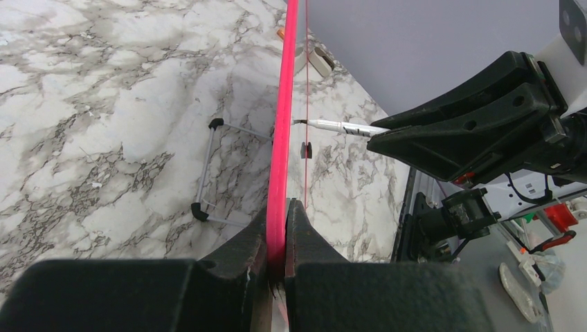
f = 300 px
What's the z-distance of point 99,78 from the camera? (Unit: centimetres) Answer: 35.3 cm.
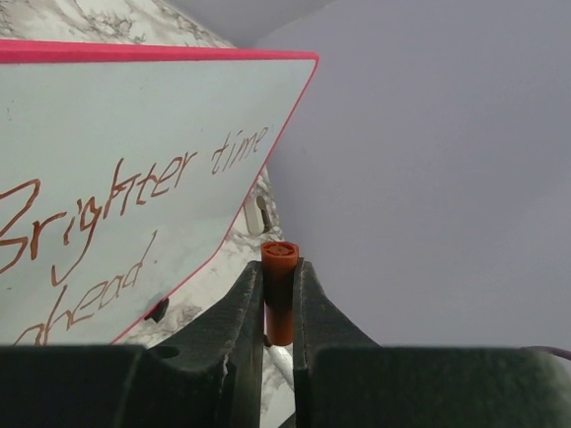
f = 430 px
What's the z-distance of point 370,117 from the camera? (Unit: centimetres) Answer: 81.8 cm.
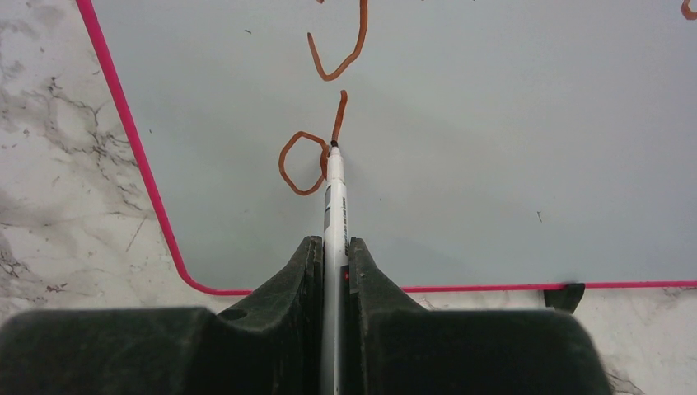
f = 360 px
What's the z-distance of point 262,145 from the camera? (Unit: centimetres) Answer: 19.1 cm.
